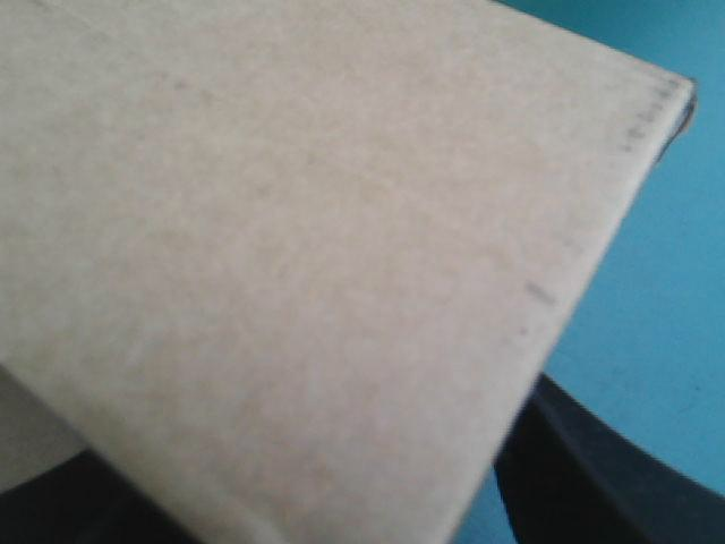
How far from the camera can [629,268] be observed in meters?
0.28

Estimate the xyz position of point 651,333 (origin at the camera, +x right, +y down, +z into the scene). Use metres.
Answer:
(0.134, 0.041, 0.261)

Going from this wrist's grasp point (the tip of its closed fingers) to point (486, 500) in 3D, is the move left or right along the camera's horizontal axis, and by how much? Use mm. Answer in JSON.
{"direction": "right", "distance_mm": 51}

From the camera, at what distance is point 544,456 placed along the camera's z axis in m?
0.09

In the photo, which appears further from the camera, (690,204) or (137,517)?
(690,204)

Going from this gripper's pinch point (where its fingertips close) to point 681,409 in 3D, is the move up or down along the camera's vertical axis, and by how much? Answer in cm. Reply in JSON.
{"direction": "down", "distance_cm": 3.9}

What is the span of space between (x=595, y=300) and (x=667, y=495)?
21.2 centimetres

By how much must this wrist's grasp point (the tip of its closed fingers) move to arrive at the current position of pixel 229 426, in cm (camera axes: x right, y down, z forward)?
(-1.7, -1.0, -5.5)

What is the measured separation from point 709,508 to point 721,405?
21.3 cm

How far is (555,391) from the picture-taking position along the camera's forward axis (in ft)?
0.33

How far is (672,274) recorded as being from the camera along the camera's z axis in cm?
27.3

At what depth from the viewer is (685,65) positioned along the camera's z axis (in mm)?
334

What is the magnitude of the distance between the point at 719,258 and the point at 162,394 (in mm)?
285

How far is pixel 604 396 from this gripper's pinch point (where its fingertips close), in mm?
169

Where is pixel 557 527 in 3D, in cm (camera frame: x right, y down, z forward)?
(3.0, 4.2, 8.5)

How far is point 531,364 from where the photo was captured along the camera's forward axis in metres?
0.08

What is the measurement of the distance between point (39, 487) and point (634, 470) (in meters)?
0.08

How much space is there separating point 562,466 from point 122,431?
2.43 inches

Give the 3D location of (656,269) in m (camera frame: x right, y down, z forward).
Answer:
(0.144, 0.011, 0.275)

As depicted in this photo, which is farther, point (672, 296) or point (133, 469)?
point (672, 296)

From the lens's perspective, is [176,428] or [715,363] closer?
[176,428]

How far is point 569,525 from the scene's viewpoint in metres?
0.08

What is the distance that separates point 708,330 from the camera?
260 mm

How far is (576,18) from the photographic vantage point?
0.36m
